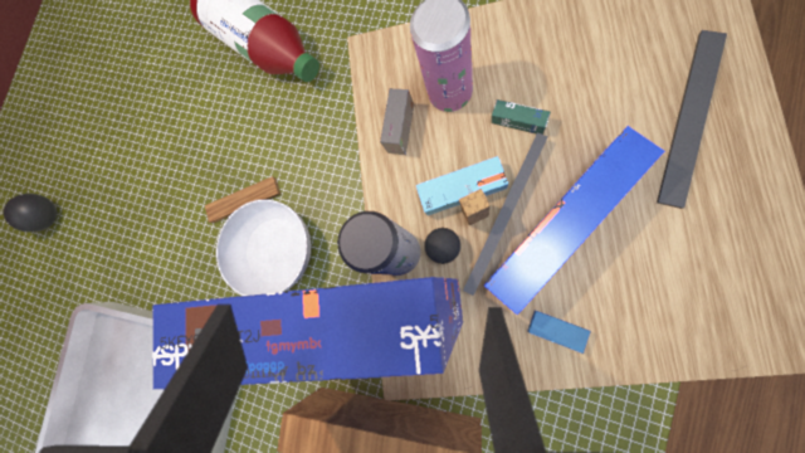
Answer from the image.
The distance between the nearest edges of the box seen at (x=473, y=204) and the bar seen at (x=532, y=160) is 0.4 in.
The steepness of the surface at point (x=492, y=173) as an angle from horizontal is 0°.
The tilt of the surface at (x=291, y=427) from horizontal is 0°.
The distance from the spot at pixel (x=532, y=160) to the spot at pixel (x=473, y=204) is 3.9 in.
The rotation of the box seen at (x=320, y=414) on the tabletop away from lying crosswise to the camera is 7°.
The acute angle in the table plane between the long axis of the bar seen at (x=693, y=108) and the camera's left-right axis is 73°.
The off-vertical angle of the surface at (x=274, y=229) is 90°.
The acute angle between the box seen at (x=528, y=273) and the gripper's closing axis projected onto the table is 48°.
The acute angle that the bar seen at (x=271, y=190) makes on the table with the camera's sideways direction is 20°.
